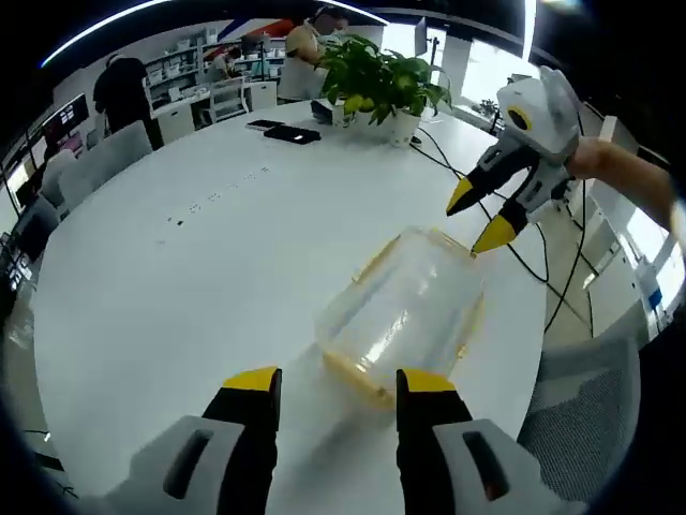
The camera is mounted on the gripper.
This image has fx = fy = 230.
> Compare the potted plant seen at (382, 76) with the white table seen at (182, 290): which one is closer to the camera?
The white table.
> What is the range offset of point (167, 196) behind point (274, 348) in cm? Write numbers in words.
Fifteen centimetres.
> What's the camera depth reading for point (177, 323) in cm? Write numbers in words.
Twenty-one centimetres.
